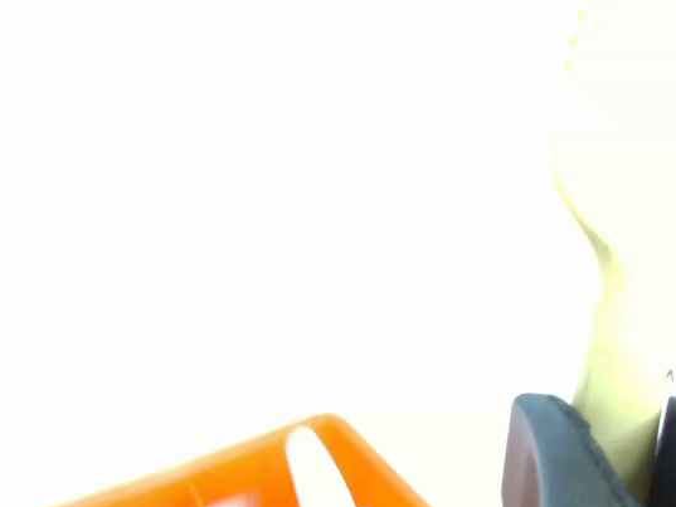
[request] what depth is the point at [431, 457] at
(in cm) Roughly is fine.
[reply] 51 centimeters
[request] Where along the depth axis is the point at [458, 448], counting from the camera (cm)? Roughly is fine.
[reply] 52 centimeters
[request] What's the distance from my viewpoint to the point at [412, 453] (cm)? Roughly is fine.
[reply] 51 centimeters
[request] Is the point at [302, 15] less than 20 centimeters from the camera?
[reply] no
